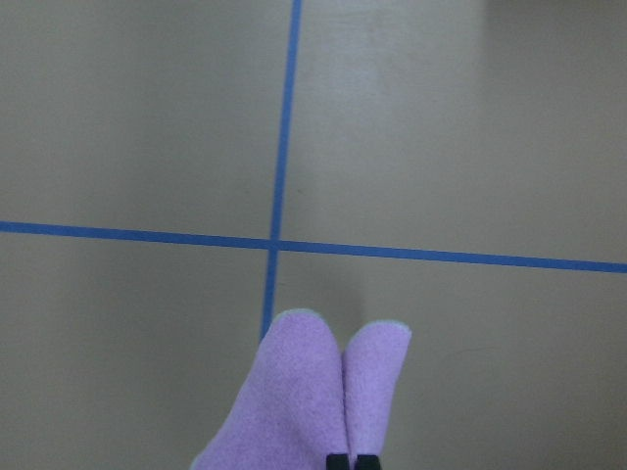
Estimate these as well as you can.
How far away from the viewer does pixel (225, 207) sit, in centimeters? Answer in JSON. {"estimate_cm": 45.3}
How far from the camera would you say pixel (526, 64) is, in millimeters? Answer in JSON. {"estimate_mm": 487}
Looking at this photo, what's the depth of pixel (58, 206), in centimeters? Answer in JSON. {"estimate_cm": 44.4}
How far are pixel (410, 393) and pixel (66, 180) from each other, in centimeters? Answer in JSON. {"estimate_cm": 39.9}
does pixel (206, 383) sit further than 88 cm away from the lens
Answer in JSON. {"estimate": false}
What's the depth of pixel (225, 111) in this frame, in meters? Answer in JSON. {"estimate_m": 0.463}
